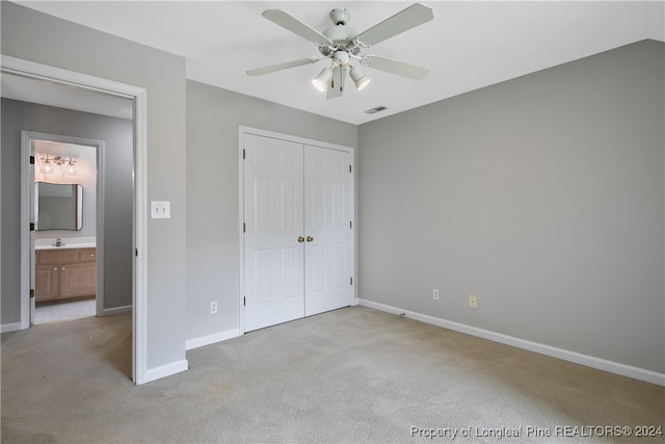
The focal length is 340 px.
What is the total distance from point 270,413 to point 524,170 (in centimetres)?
275

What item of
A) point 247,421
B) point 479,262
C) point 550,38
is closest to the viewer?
point 247,421

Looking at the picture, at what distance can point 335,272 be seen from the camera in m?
4.25

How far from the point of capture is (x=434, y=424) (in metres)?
1.92

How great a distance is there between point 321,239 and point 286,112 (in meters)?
1.50

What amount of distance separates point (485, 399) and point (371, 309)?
2170 mm

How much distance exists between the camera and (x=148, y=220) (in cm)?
241

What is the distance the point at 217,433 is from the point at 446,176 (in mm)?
2956

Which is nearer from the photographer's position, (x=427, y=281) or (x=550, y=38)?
(x=550, y=38)

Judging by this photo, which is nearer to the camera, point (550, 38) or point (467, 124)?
point (550, 38)

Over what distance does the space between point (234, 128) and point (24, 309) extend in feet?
9.46

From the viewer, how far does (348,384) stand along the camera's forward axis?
237 centimetres

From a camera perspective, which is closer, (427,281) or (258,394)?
(258,394)

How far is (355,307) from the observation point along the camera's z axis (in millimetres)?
4375

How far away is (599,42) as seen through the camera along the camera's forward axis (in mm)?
2373

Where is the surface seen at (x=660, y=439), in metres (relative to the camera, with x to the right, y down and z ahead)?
(1.73, 1.15, 1.80)

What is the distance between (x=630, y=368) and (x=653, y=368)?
0.12 m

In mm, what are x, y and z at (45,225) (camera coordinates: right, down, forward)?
(-4128, 45, 4898)

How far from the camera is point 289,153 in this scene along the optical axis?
3.76 meters

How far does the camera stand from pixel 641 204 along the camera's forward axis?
93.7 inches

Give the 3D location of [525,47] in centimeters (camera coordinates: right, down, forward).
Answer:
(139, -126, 245)

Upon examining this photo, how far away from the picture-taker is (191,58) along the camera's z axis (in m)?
2.63

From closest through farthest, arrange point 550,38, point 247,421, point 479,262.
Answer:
point 247,421
point 550,38
point 479,262
